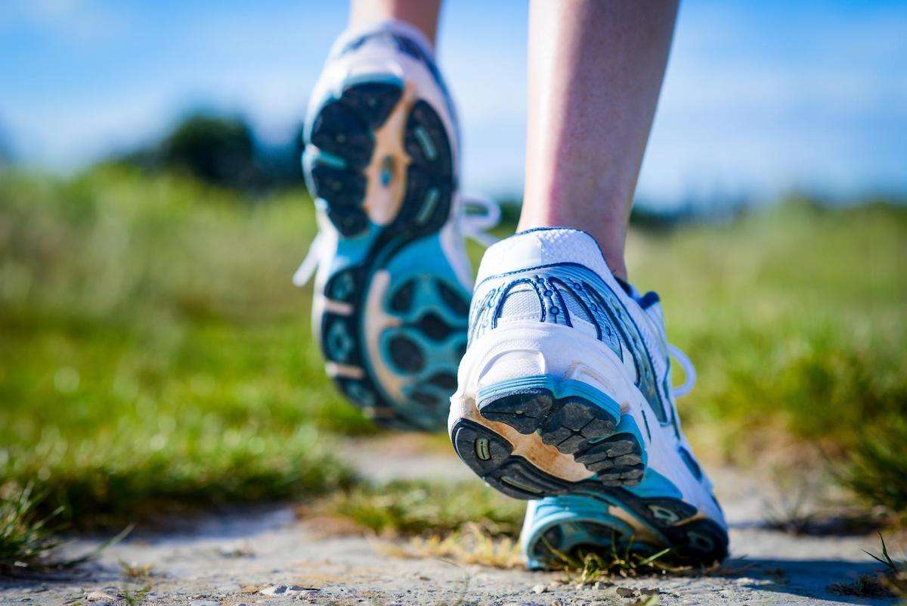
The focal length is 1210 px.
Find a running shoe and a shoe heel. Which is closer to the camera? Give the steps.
Running shoe: at (388, 225), depth ≈ 72.2 cm
Shoe heel: at (571, 424), depth ≈ 52.8 cm
Comparison: 52.8 < 72.2
Answer: shoe heel
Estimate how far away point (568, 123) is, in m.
0.591
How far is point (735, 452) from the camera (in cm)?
90.2
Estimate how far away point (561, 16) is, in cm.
59.6
